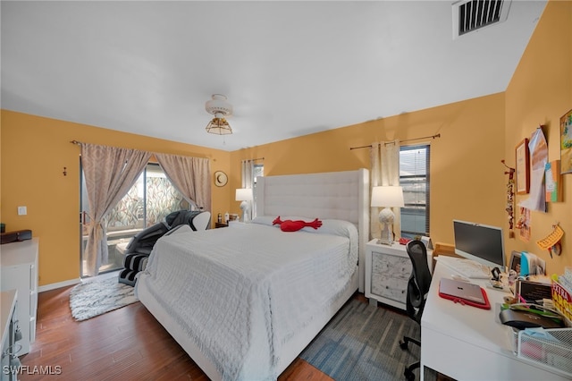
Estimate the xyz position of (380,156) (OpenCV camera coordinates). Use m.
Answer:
(1.41, -0.50, 2.99)

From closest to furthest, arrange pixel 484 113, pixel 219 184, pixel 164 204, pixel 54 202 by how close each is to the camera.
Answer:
1. pixel 484 113
2. pixel 54 202
3. pixel 164 204
4. pixel 219 184

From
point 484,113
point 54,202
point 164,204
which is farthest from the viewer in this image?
point 164,204

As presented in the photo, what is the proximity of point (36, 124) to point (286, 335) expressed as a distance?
4445mm

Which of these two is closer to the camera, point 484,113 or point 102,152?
point 484,113

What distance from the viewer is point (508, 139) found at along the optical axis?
2.12 metres

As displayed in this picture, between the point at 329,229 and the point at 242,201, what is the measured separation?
2.73 m

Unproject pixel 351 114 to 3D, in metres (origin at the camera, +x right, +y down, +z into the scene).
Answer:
(0.97, -1.11, 2.94)

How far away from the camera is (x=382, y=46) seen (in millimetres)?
1577

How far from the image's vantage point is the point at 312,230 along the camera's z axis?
307cm

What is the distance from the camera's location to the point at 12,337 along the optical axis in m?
1.10

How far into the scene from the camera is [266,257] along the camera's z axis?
183cm

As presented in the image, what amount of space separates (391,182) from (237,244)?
230 cm

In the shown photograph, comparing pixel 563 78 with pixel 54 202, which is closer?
pixel 563 78

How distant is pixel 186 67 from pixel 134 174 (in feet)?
9.40

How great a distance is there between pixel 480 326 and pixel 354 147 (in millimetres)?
2682

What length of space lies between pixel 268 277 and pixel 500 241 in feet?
5.90

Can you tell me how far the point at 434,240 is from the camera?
2.67m

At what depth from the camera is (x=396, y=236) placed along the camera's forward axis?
2.84 meters

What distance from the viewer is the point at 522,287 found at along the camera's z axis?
1133mm

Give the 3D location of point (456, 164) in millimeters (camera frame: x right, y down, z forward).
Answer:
(2132, -330, 2506)

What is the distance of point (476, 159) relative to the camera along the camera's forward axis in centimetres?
238

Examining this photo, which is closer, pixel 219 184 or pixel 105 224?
pixel 105 224
